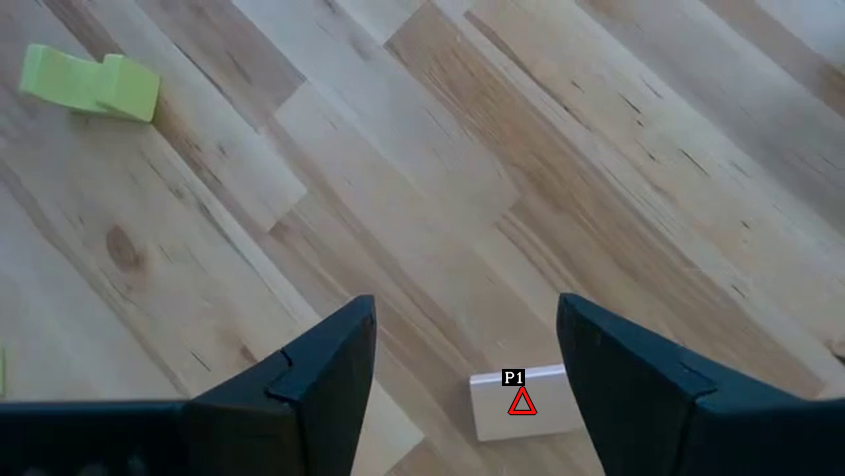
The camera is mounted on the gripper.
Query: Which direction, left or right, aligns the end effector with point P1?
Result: right
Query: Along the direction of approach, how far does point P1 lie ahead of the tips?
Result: 3.2 inches
